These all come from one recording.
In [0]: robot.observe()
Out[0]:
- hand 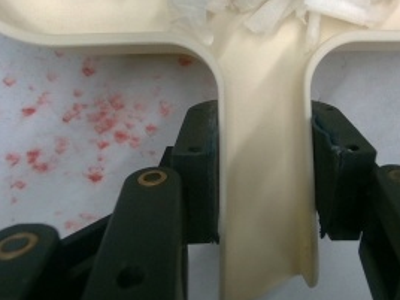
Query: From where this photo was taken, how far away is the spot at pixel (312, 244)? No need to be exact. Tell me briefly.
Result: Looks like 3in.
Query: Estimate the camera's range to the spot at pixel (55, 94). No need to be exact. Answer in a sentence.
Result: Its depth is about 5in.
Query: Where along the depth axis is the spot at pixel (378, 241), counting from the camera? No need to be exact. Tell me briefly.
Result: About 2in.
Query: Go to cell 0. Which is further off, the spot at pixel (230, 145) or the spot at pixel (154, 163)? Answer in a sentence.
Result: That's the spot at pixel (154, 163).
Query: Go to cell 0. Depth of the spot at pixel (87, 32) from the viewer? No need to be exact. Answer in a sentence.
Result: The camera is 4in from the spot at pixel (87, 32).
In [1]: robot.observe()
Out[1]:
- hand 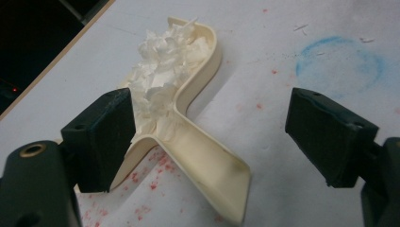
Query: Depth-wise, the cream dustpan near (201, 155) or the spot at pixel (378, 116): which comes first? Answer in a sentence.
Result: The spot at pixel (378, 116) is nearer.
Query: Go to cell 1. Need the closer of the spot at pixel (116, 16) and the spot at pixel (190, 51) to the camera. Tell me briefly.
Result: The spot at pixel (190, 51), I think.
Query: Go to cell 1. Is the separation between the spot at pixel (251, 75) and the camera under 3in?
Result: No
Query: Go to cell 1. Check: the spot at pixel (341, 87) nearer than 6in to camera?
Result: Yes
